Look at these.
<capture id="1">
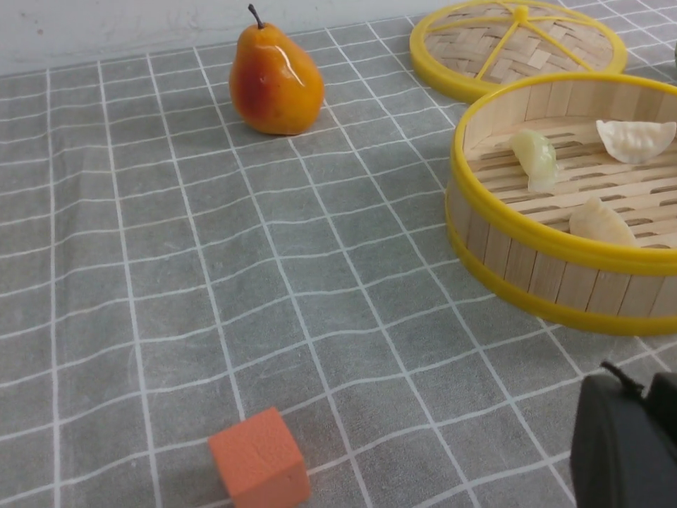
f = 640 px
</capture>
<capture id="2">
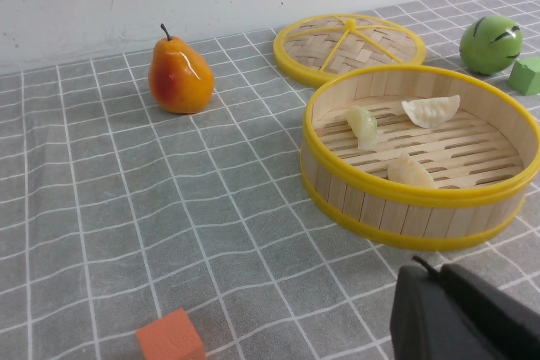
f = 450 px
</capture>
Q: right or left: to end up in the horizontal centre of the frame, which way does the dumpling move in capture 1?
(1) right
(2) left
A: 2
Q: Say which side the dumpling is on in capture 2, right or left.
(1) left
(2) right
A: 2
